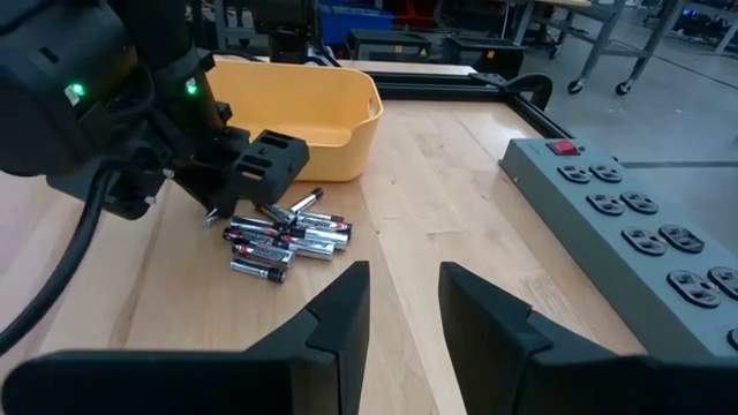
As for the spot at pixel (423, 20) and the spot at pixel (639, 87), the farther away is the spot at pixel (639, 87).
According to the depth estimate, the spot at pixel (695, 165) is 2.4 metres from the camera.
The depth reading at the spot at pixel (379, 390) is 0.2 metres.
